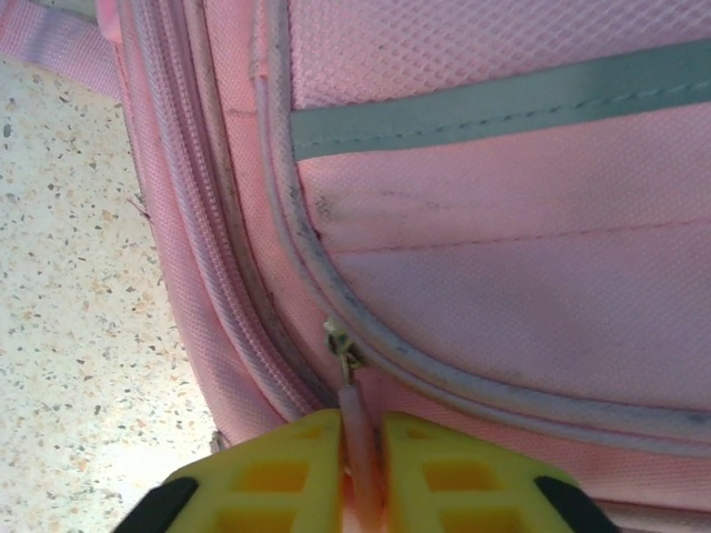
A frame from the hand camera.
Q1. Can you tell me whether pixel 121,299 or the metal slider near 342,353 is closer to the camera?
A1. It looks like the metal slider near 342,353 is nearer.

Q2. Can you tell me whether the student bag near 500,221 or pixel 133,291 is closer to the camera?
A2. It looks like the student bag near 500,221 is nearer.

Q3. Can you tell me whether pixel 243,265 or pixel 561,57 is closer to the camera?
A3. It looks like pixel 561,57 is nearer.

